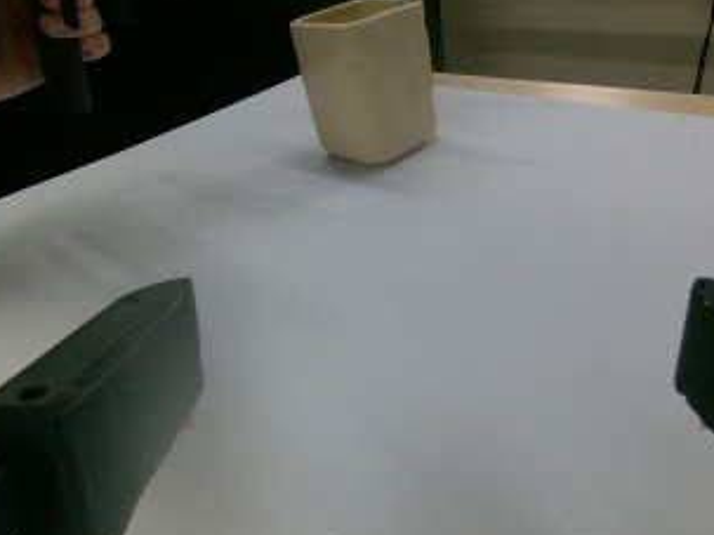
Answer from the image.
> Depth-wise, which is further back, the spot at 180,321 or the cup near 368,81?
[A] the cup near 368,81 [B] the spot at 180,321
[A]
